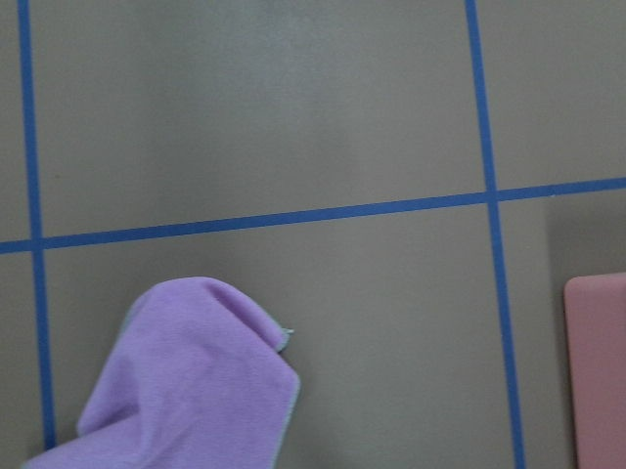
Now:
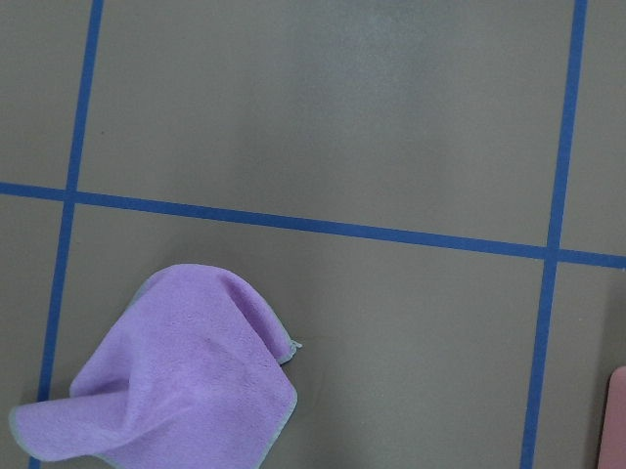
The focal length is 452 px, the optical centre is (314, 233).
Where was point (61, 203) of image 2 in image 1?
[29, 253]
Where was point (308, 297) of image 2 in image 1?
[288, 285]
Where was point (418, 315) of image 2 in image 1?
[390, 277]
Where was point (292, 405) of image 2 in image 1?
[297, 388]
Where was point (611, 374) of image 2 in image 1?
[564, 286]
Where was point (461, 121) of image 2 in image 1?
[387, 98]
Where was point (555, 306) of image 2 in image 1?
[504, 241]
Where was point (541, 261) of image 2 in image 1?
[484, 205]
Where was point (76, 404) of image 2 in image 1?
[88, 439]
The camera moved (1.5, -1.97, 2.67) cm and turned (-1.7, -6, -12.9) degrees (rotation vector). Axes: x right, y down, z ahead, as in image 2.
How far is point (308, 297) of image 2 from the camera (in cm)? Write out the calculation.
Match in image 1: (288, 285)
Lens distortion: small
With the camera's turn undone = (288, 285) rotated by (1.7, 6, 12.9) degrees = (326, 270)
Disparity in y = 270 - 297 = -27 px
Pixels from centre = 270 - 233 = 37 px
Depth = (focal length * move down - pixels from centre * move ahead) / disparity = (452 * (-1.97) - 37 * 2.67) / (-27) = (-890.44 - 98.79) / (-27) = -989.23 / (-27) = 36.6 cm
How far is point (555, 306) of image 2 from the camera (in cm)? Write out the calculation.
Match in image 1: (504, 241)
Lens distortion: small
With the camera's turn undone = (504, 241) rotated by (1.7, 6, 12.9) degrees = (556, 278)
Disparity in y = 278 - 306 = -28 px
Pixels from centre = 278 - 233 = 45 px
Depth = (focal length * move down - pixels from centre * move ahead) / disparity = (452 * (-1.97) - 45 * 2.67) / (-28) = (-890.44 - 120.15) / (-28) = -1010.59 / (-28) = 36.1 cm
